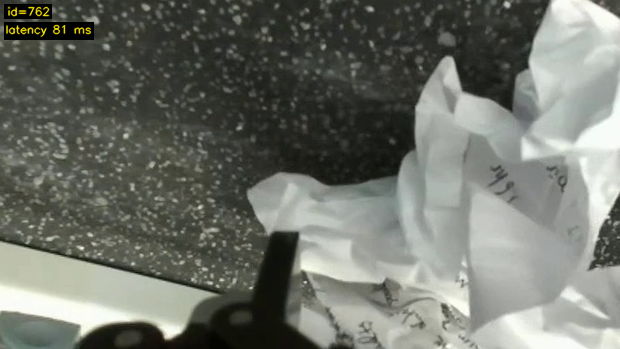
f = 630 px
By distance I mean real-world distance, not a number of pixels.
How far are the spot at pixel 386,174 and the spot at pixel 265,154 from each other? Approximately 4 centimeters.
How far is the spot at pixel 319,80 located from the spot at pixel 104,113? I get 7 centimeters.
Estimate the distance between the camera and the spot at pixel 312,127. The depth is 20 centimeters.
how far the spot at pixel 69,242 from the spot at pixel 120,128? Just about 7 centimeters.
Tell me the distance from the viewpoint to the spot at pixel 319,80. Close to 18 centimeters.
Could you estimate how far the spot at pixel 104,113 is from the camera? About 20 centimeters from the camera.
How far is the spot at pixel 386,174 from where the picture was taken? It's about 21 centimeters away.
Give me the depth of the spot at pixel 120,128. Its depth is about 21 centimeters.
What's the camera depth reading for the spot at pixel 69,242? Maybe 26 centimeters.
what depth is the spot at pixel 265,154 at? Approximately 21 centimeters.
